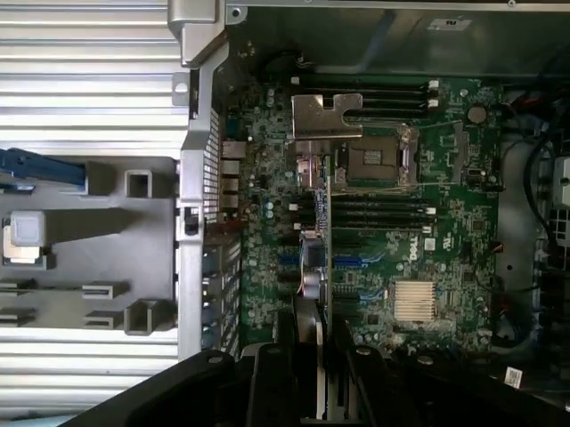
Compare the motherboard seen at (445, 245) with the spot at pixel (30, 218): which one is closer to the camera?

spot at pixel (30, 218)

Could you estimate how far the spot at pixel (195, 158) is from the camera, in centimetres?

24.2

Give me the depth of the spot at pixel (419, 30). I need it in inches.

11.3

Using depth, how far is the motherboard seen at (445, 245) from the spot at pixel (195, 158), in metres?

0.289

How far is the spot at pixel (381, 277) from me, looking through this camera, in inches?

15.4

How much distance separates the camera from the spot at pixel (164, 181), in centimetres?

41.0

